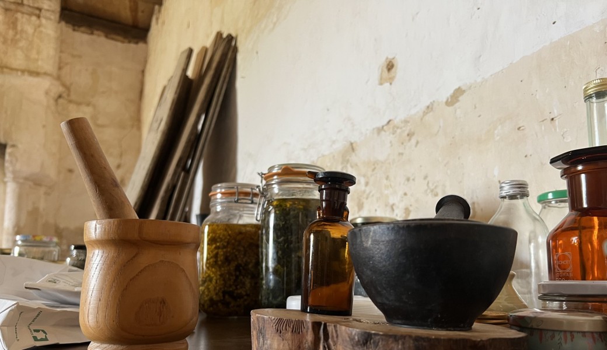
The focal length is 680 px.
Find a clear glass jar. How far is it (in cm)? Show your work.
Pixel: (284, 229)
Endpoints: (274, 307), (292, 164)
Apparent size = √((292 - 274)² + (307 - 164)²) = 144 px
Actual size ≈ 21.2 cm
Depth = focal length · actual size / apparent size = 680 · 21.2 / 144 = 100.1 cm
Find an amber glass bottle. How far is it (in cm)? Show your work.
Pixel: (329, 249)
Endpoints: (325, 314), (332, 171)
Apparent size = √((332 - 325)² + (314 - 171)²) = 143 px
Actual size ≈ 15.6 cm
Depth = focal length · actual size / apparent size = 680 · 15.6 / 143 = 74.2 cm
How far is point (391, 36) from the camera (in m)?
1.11
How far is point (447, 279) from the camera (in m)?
0.59
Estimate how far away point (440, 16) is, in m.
1.00
